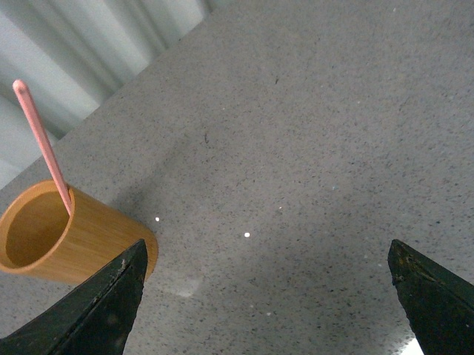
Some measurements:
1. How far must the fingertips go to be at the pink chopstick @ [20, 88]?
0.185 meters.
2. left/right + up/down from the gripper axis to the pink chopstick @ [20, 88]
0.144 meters to the left; 0.029 meters up.
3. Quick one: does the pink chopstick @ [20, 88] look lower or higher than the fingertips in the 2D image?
Higher.
